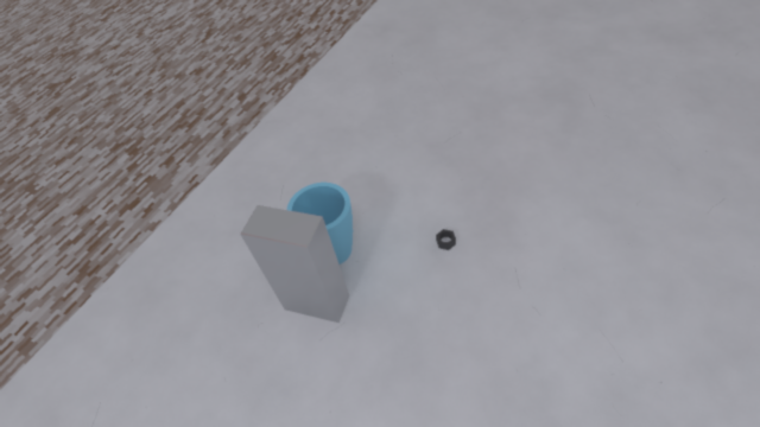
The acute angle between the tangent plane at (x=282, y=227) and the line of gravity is 90 degrees.
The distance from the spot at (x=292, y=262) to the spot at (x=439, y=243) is 14.3 cm.
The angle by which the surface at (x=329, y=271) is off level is 90 degrees.
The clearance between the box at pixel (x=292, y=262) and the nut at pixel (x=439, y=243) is 8.9 cm.
